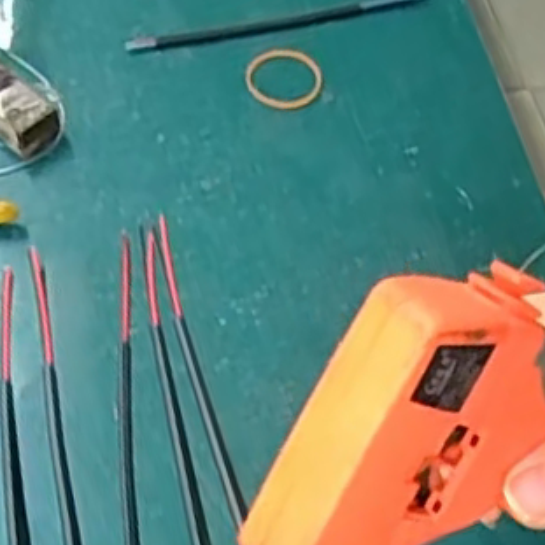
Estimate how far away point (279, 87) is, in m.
0.453
